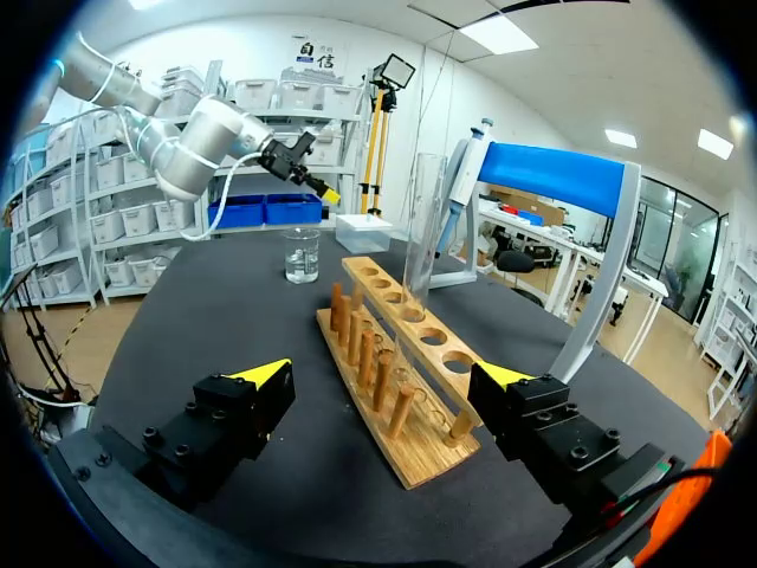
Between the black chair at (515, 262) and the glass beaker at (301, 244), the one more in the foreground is the glass beaker.
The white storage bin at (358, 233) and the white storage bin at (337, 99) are 1531 mm apart.
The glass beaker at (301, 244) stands 80 mm high.
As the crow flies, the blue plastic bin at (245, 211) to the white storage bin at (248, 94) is 851 mm.
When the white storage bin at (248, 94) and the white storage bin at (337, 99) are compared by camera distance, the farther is the white storage bin at (337, 99).
